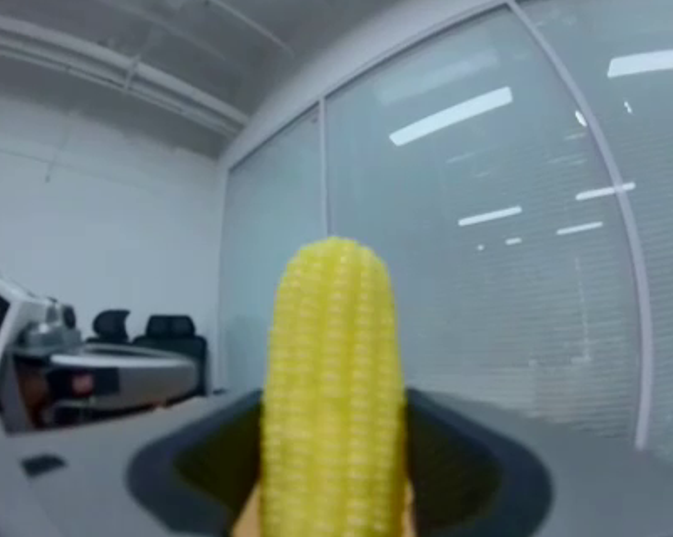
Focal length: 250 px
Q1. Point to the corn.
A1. <331, 453>

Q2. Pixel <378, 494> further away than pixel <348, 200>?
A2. no

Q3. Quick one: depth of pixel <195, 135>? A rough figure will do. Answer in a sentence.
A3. Its depth is about 2.1 m.

